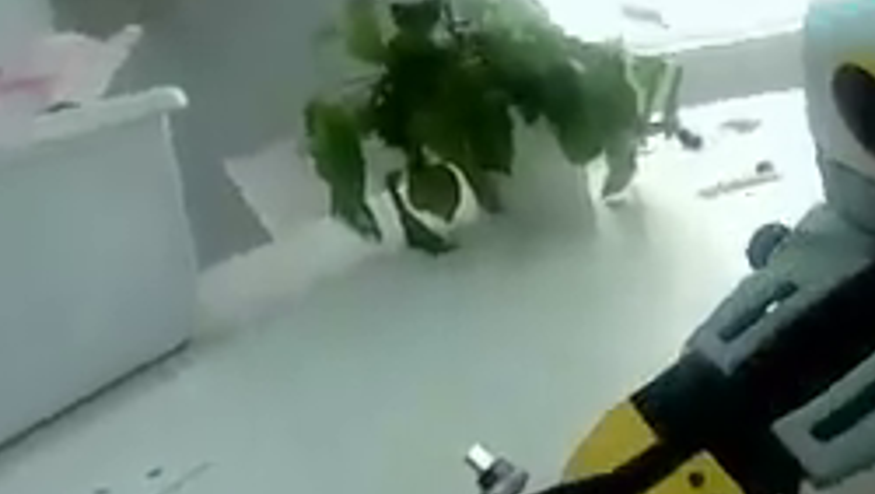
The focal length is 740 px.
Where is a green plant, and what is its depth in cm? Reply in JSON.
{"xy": [463, 57], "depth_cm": 71.3}
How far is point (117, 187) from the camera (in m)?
0.61
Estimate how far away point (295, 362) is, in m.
0.55
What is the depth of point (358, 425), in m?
0.40
